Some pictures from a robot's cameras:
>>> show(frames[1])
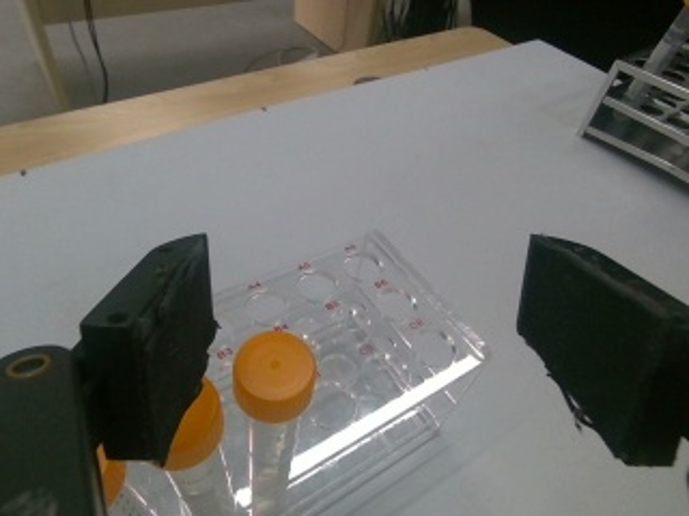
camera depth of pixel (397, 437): 231 millimetres
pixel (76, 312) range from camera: 254 millimetres
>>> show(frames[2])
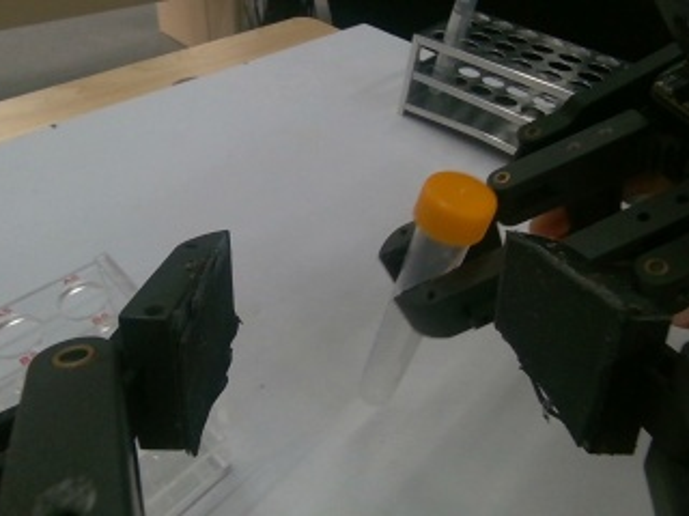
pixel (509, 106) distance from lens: 383 millimetres
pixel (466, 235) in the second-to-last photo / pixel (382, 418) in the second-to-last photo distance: 199 millimetres
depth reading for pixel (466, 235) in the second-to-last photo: 338 millimetres
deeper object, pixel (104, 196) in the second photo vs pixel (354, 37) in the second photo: pixel (354, 37) in the second photo
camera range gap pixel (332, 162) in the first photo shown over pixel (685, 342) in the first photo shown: 310 millimetres
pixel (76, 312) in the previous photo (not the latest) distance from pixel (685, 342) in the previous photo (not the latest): 273 millimetres
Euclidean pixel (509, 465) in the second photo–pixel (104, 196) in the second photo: 291 millimetres
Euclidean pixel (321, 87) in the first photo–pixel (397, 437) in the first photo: 387 millimetres
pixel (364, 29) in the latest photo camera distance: 579 millimetres
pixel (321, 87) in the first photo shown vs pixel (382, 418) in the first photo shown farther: pixel (321, 87) in the first photo shown
